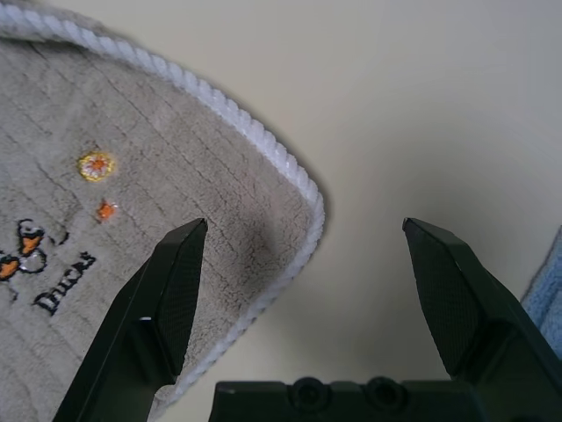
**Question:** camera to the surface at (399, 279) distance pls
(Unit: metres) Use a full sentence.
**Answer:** Measured from the camera, the surface at (399, 279) is 0.161 m away.

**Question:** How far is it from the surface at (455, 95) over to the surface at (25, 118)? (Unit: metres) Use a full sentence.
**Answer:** The distance separating the surface at (455, 95) and the surface at (25, 118) is roughly 0.197 m.

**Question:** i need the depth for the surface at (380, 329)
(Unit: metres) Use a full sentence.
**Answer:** Relative to the camera, the surface at (380, 329) sits at a depth of 0.161 m.

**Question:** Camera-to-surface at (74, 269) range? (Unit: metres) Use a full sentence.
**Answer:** Relative to the camera, the surface at (74, 269) sits at a depth of 0.160 m.

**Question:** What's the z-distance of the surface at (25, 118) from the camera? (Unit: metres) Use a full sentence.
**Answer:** The range from the camera to the surface at (25, 118) is 0.153 m.

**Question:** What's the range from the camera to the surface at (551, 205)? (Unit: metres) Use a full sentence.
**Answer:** The surface at (551, 205) sits 0.161 m from the camera.

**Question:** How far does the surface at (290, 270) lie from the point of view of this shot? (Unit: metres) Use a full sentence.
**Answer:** The surface at (290, 270) lies at roughly 0.159 m from the camera.

